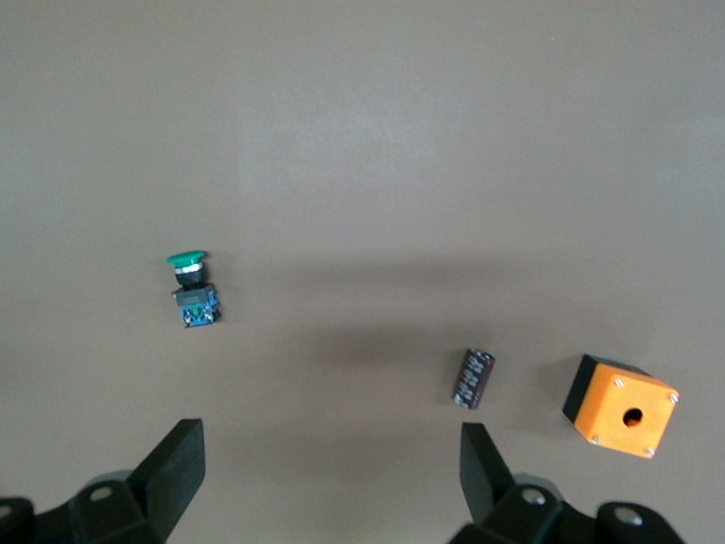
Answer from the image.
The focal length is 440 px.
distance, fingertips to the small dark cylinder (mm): 346
